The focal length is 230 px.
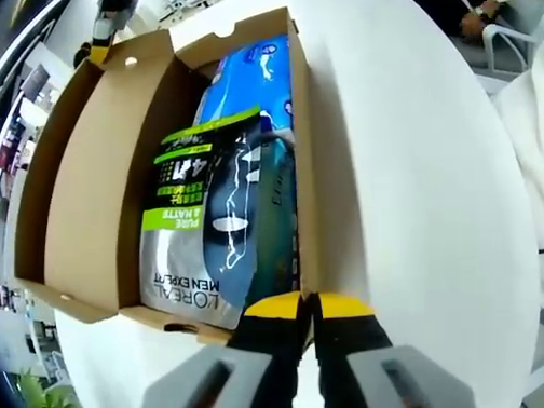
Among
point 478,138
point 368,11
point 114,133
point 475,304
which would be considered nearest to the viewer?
point 475,304

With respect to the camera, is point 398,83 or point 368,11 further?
point 368,11

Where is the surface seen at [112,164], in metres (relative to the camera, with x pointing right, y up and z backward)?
(-0.163, 0.036, -0.185)

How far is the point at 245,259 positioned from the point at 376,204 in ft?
0.391

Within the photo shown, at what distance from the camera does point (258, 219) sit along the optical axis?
0.457 ft

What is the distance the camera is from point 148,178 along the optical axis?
195 mm

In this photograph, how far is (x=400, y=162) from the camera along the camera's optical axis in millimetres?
179

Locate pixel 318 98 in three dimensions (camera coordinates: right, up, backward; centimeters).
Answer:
(5.0, 11.8, -23.2)

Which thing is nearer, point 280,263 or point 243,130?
point 280,263

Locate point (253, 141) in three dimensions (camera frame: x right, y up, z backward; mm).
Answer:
(-14, 44, -159)

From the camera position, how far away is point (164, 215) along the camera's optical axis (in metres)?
0.168

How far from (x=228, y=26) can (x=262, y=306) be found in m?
0.527

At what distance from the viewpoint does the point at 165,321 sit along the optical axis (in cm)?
13.2

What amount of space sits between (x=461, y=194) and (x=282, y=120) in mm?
169

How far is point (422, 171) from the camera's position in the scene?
0.555ft

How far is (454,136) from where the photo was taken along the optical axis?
0.161 meters

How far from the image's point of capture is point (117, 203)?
0.170 m

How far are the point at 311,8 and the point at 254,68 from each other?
0.874ft

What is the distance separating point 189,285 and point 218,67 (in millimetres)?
235

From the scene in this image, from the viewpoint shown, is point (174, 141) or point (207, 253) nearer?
point (207, 253)

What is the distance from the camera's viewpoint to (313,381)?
0.157 m

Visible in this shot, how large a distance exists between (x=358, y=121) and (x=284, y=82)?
0.085 meters

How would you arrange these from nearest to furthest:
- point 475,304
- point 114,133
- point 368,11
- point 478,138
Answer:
point 475,304
point 478,138
point 114,133
point 368,11
